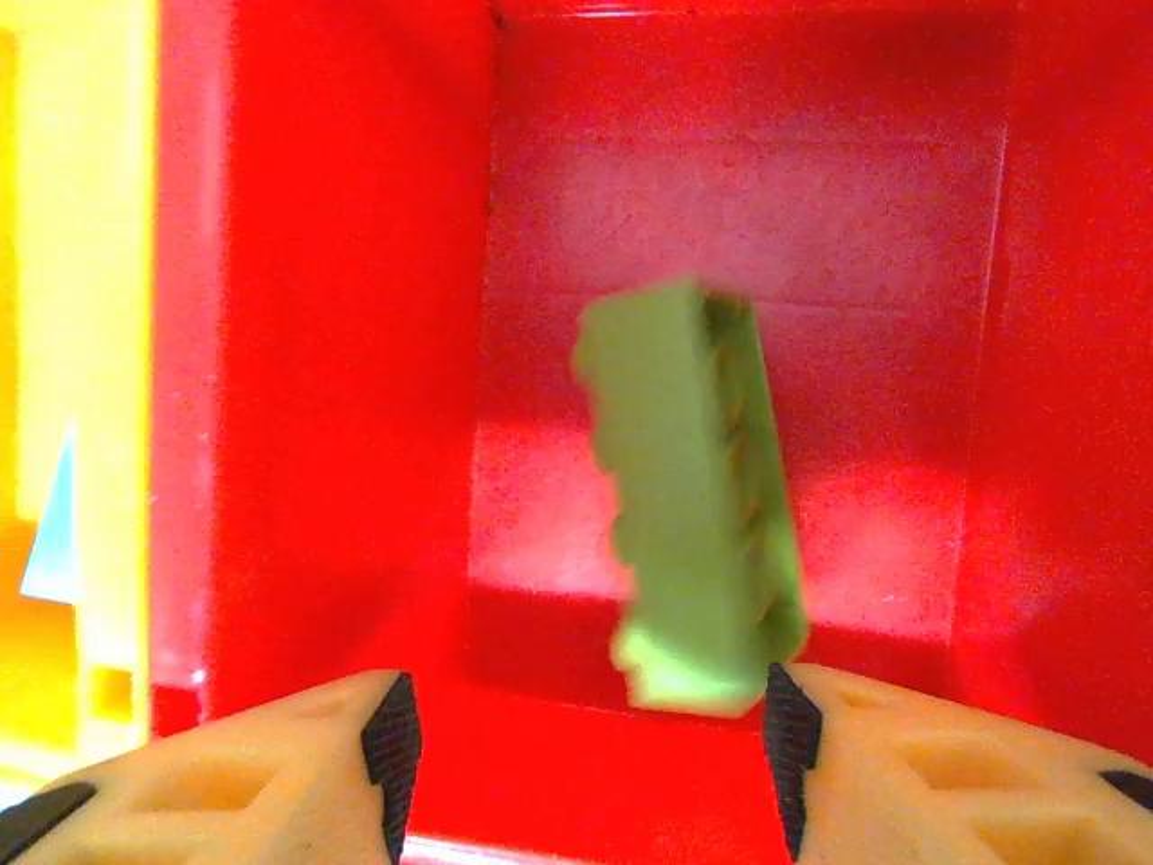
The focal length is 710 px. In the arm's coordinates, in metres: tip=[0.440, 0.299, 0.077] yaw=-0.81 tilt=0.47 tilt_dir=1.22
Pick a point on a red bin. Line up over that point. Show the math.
Red bin: at (344, 361)
Spot straight below the gripper: (642, 599)
Error right in the image ≈ -0.036 m
Error up in the image ≈ 0.047 m
Image right, in the arm's axes = (cos(yaw), sin(yaw)) = (cos(-0.81), sin(-0.81)) = (0.689, -0.724)
Image up, in the arm's axes = (-sin(yaw), cos(yaw)) = (0.724, 0.689)
Move = error right * image right + error up * image up = -0.036 * (0.689, -0.724) + 0.047 * (0.724, 0.689) = (0.009, 0.058) m
New position = tip + move = (0.440, 0.299) + (0.009, 0.058) = (0.449, 0.357) m
Length of the move = sqrt(0.009^2 + 0.058^2) = 0.059 m
Already lined up (within 0.02 m)? 0.059 >= 0.02, so no
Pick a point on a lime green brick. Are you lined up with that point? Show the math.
Lime green brick: at (694, 523)
Spot straight below the gripper: (642, 599)
Error right in the image ≈ 0.013 m
Error up in the image ≈ 0.021 m
Image right, in the arm's axes = (cos(yaw), sin(yaw)) = (cos(-0.81), sin(-0.81)) = (0.689, -0.724)
Image up, in the arm's axes = (-sin(yaw), cos(yaw)) = (0.724, 0.689)
Move = error right * image right + error up * image up = 0.013 * (0.689, -0.724) + 0.021 * (0.724, 0.689) = (0.024, 0.005) m
New position = tip + move = (0.440, 0.299) + (0.024, 0.005) = (0.464, 0.304) m
Length of the move = sqrt(0.024^2 + 0.005^2) = 0.025 m
Lined up (within 0.02 m)? 0.025 >= 0.02, so no
